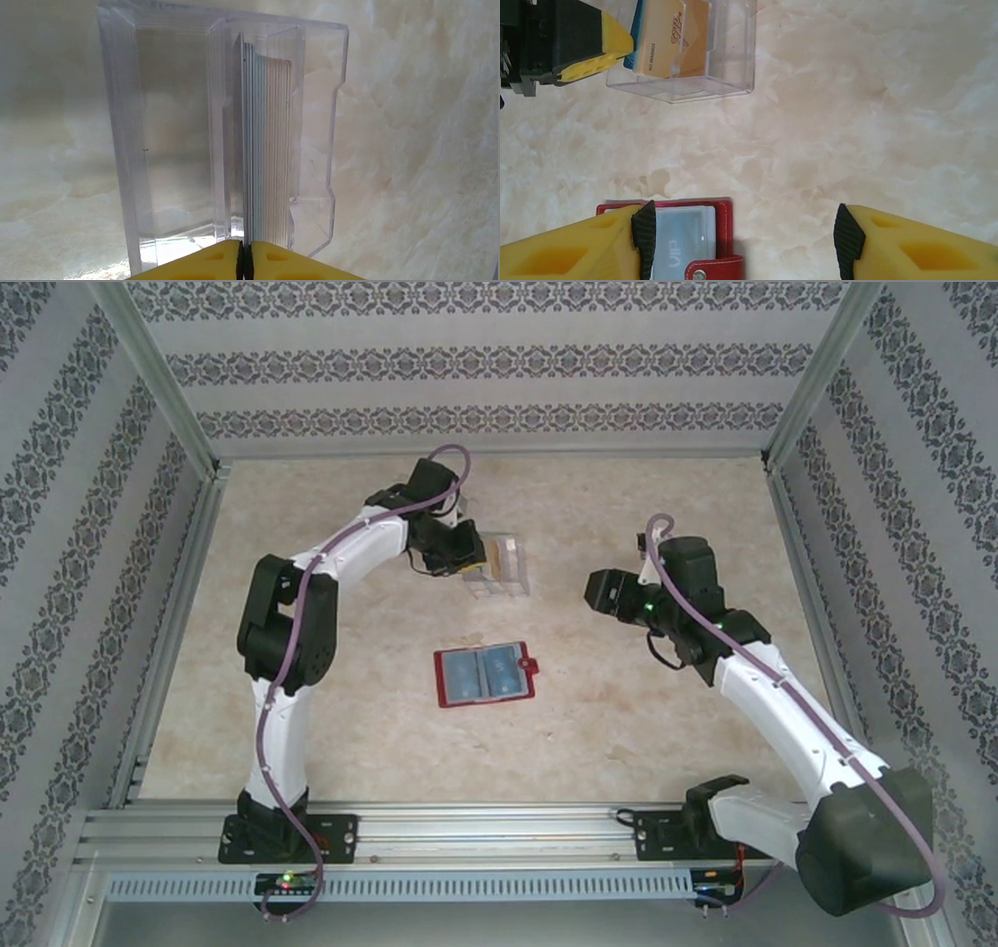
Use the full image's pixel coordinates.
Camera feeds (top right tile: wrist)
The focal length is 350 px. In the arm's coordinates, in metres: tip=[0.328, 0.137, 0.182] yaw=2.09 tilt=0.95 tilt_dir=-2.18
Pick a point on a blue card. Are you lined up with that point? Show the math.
Blue card: pixel (637, 25)
Spot straight below the gripper: (875, 222)
Offset right in the picture ≈ -0.165 m
Offset up in the picture ≈ 0.167 m
Picture right, in the arm's axes = (cos(yaw), sin(yaw)) = (cos(2.09), sin(2.09)) = (-0.496, 0.868)
Picture up, in the arm's axes = (-sin(yaw), cos(yaw)) = (-0.868, -0.496)
Move = offset right * picture right + offset up * picture up = -0.165 * (-0.496, 0.868) + 0.167 * (-0.868, -0.496) = (-0.063, -0.226) m
Goal = tip + move = (0.328, 0.137) + (-0.063, -0.226) = (0.265, -0.089) m
Distance to move = sqrt((-0.063)^2 + (-0.226)^2) = 0.235 m
Lined up (within 0.02 m)? 0.235 >= 0.02, so no
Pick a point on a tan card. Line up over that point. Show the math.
Tan card: pixel (675, 33)
Spot straight below the gripper: (875, 222)
Offset right in the picture ≈ -0.139 m
Offset up in the picture ≈ 0.161 m
Picture right, in the arm's axes = (cos(yaw), sin(yaw)) = (cos(2.09), sin(2.09)) = (-0.496, 0.868)
Picture up, in the arm's axes = (-sin(yaw), cos(yaw)) = (-0.868, -0.496)
Move = offset right * picture right + offset up * picture up = -0.139 * (-0.496, 0.868) + 0.161 * (-0.868, -0.496) = (-0.071, -0.201) m
Goal = tip + move = (0.328, 0.137) + (-0.071, -0.201) = (0.257, -0.064) m
Distance to move = sqrt((-0.071)^2 + (-0.201)^2) = 0.213 m
Lined up to begin with (within 0.02 m)? 0.213 >= 0.02, so no
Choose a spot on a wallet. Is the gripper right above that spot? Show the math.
Wallet: pixel (683, 246)
Spot straight below the gripper: (875, 222)
Offset right in the picture ≈ -0.153 m
Offset up in the picture ≈ -0.016 m
Picture right, in the arm's axes = (cos(yaw), sin(yaw)) = (cos(2.09), sin(2.09)) = (-0.496, 0.868)
Picture up, in the arm's axes = (-sin(yaw), cos(yaw)) = (-0.868, -0.496)
Move = offset right * picture right + offset up * picture up = -0.153 * (-0.496, 0.868) + (-0.016) * (-0.868, -0.496) = (0.090, -0.125) m
Goal = tip + move = (0.328, 0.137) + (0.090, -0.125) = (0.418, 0.012) m
Distance to move = sqrt(0.090^2 + (-0.125)^2) = 0.154 m
Lined up (within 0.02 m)? 0.154 >= 0.02, so no
